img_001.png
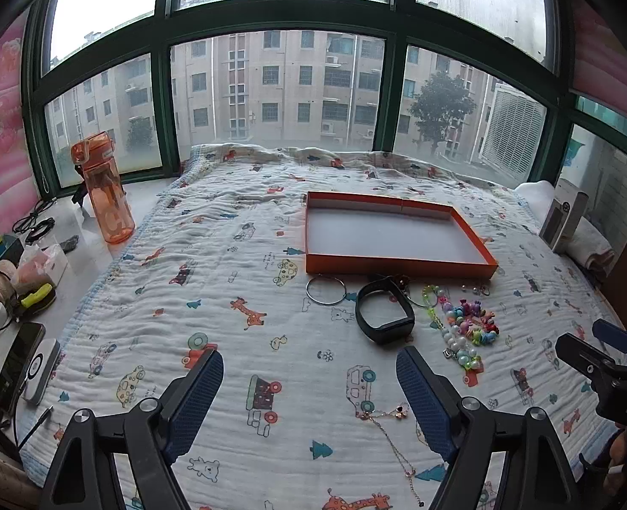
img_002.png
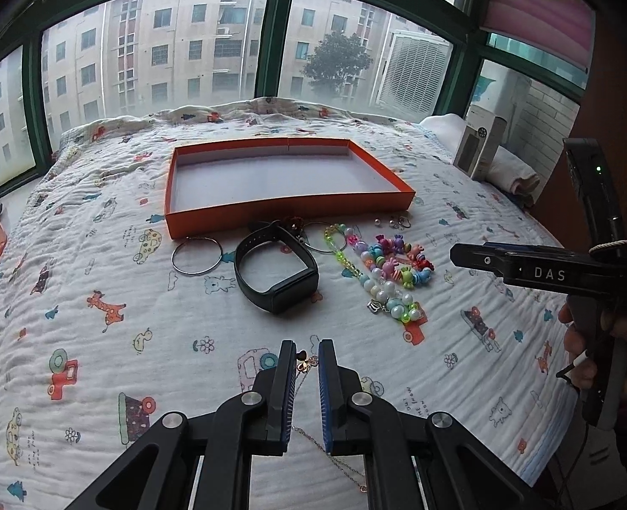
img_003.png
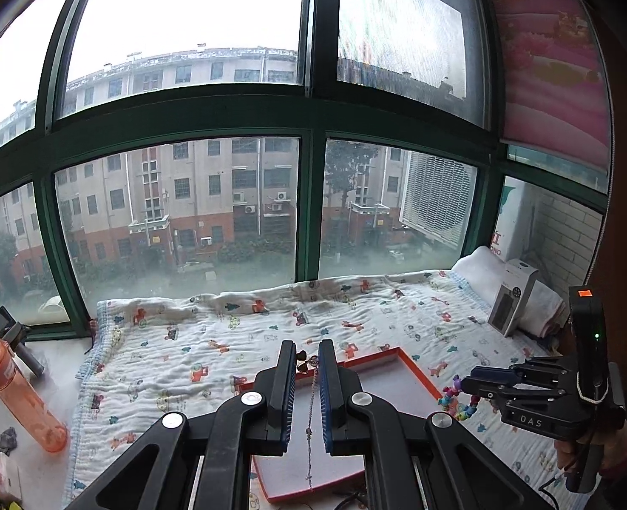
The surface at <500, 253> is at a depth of 94.9 centimetres.
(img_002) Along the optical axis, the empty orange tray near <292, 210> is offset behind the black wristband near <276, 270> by 4.6 centimetres.
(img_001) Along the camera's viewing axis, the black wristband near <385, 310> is 29.6 centimetres out.
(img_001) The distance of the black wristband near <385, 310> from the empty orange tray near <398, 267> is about 6.8 centimetres.
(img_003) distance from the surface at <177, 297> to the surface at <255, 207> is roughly 28.1 centimetres
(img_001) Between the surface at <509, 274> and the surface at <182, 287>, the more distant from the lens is the surface at <509, 274>.
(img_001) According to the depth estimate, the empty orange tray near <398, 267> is 33.5 centimetres from the camera.
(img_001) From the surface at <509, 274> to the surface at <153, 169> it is 94.8 centimetres.
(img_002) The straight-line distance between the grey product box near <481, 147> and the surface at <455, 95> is 38.2 centimetres.
